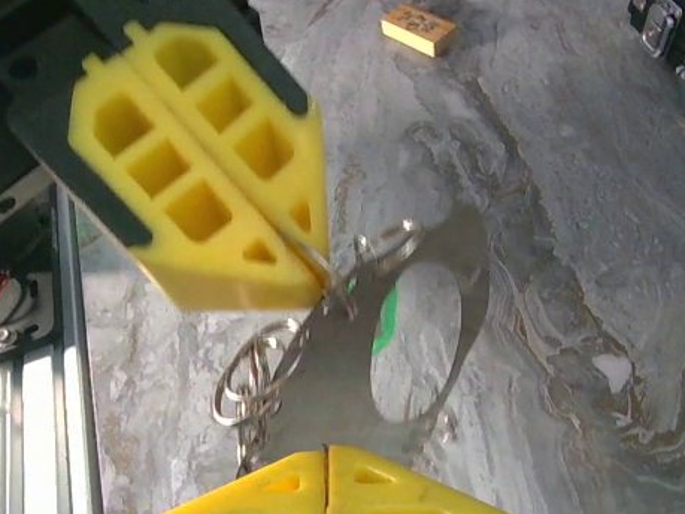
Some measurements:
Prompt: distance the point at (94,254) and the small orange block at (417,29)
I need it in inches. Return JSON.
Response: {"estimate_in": 12.5}

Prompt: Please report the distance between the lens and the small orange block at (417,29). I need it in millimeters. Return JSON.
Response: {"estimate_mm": 487}

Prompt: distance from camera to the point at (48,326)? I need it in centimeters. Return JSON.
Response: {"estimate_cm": 39.2}

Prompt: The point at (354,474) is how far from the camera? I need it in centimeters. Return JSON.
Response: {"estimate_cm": 8.2}

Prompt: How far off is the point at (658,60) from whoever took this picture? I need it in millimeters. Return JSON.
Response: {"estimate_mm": 439}

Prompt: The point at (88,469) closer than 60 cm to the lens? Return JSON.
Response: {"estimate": true}

